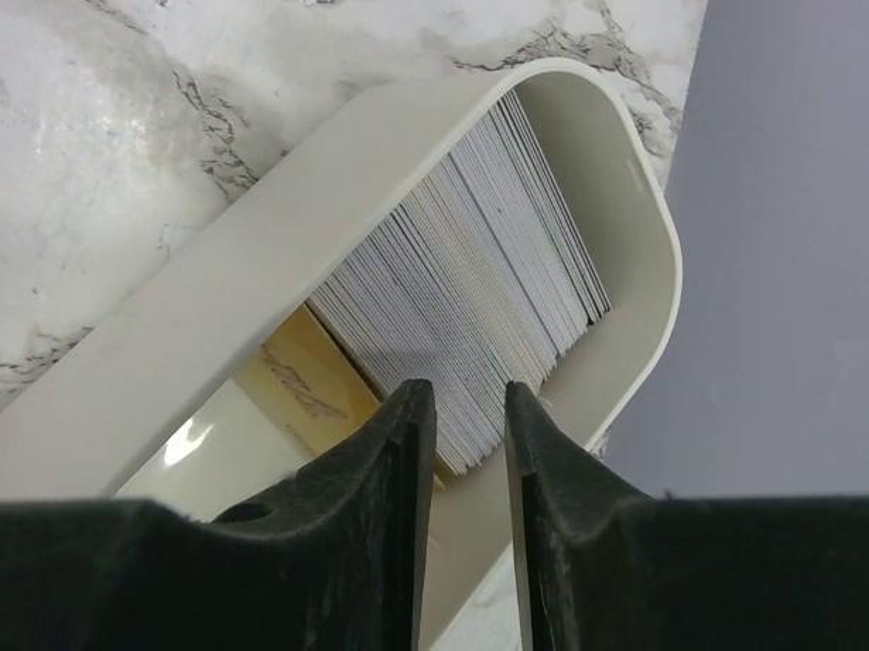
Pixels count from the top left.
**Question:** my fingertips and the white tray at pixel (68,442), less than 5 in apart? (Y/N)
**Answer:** Y

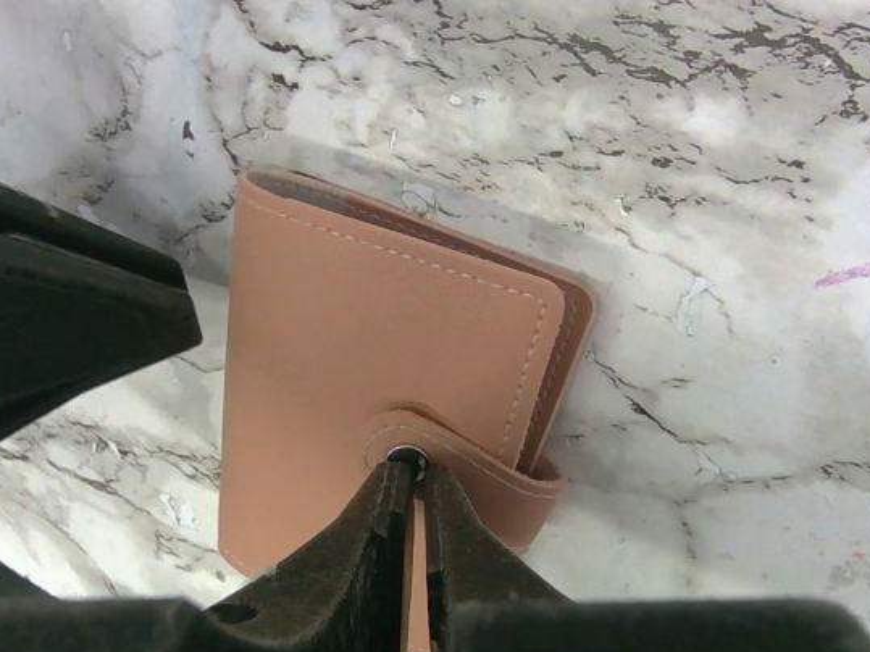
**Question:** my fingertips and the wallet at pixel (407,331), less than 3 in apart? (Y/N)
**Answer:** Y

